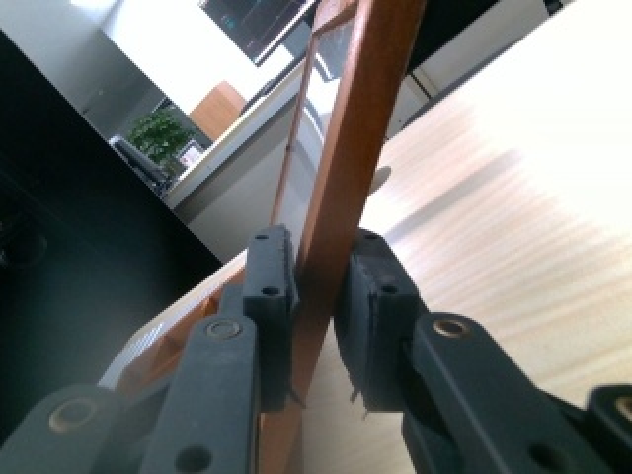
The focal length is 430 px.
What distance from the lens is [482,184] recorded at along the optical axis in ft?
0.997

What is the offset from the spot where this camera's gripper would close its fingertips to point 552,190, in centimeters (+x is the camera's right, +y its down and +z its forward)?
(13.3, -3.2, 13.9)

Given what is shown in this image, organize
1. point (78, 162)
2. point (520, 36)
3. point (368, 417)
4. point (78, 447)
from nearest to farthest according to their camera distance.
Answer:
point (78, 447) → point (368, 417) → point (520, 36) → point (78, 162)

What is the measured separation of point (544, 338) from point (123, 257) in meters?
1.590

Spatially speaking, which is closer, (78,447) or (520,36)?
(78,447)

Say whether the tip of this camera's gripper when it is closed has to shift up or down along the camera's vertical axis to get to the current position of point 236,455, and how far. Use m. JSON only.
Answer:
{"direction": "down", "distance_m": 0.018}

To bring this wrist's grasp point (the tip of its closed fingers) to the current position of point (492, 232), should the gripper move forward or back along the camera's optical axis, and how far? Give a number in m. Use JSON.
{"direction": "forward", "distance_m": 0.148}

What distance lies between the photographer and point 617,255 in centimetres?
19.3

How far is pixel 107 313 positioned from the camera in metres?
1.598

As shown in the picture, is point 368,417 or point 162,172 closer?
point 368,417

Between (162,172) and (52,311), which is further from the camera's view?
(162,172)

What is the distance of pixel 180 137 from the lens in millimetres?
4848

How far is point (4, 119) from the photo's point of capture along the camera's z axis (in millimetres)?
1373

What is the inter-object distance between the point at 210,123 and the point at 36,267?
3.669 m

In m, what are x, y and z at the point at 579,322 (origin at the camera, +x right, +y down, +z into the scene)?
(0.105, 0.035, 0.182)

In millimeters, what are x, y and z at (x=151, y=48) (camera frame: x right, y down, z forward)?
(-1878, -2148, 4706)

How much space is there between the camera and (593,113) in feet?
0.903

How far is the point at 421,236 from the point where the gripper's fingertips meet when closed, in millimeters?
213

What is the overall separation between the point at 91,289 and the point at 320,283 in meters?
1.718

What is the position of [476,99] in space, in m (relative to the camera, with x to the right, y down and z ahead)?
(0.149, -0.128, 0.415)

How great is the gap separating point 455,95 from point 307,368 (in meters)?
0.429

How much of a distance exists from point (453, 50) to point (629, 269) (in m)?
1.371

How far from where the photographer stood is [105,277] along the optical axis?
1561 mm

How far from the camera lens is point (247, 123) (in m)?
1.609

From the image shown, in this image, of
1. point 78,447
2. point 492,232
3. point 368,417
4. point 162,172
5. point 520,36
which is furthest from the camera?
point 162,172

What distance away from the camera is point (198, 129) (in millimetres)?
4930
